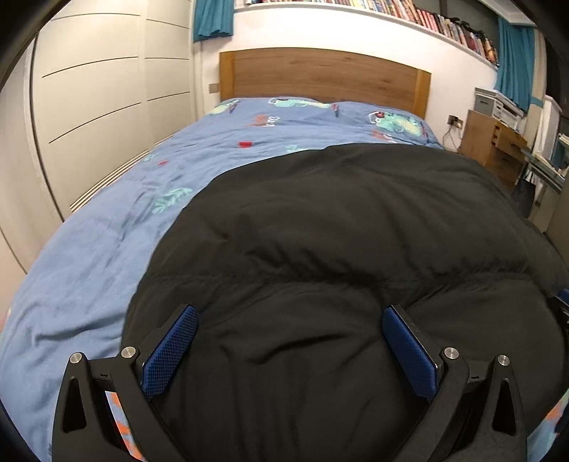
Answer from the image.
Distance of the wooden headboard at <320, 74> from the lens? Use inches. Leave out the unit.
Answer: 47.1
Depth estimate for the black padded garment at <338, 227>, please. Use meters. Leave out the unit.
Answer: 0.121
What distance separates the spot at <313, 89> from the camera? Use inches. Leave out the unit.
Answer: 50.3
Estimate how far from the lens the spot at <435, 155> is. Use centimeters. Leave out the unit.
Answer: 16.9
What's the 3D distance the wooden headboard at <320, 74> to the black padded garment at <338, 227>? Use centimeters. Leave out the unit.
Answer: 159.7
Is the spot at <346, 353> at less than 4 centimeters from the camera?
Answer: no
